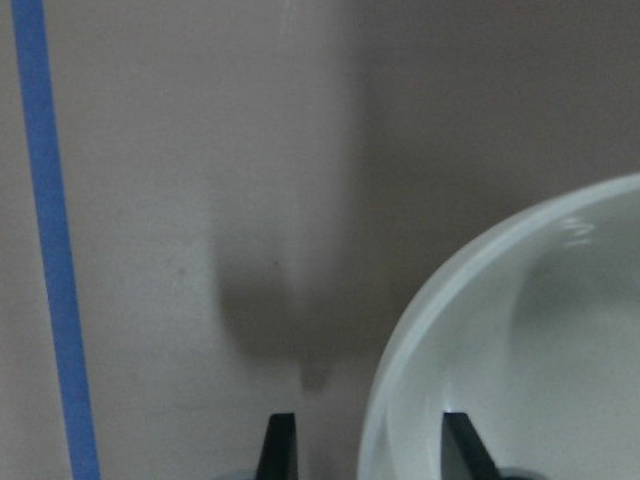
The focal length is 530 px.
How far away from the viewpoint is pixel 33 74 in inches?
7.14

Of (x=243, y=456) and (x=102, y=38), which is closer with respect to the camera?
(x=102, y=38)

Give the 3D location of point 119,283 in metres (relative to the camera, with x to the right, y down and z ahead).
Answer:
(-0.072, 0.016, 0.194)

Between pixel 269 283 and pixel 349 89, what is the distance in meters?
0.074

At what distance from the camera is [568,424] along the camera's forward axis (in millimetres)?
197

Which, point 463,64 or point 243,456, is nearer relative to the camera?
point 463,64

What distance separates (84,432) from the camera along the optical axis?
20.3 cm

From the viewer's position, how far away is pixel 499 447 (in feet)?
0.646

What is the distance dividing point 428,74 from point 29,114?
136 mm

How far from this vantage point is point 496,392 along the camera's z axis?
195 millimetres

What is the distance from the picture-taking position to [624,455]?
19.4cm

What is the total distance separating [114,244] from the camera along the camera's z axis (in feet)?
0.628

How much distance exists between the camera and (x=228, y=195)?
0.621ft

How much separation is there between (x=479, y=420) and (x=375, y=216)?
0.085 metres

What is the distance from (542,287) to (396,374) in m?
0.062

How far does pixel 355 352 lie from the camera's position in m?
0.201

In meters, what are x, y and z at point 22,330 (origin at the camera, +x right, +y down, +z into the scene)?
(-0.108, 0.033, 0.196)

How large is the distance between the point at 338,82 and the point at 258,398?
0.392ft

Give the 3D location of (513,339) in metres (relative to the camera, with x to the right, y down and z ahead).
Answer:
(0.071, 0.036, 0.192)
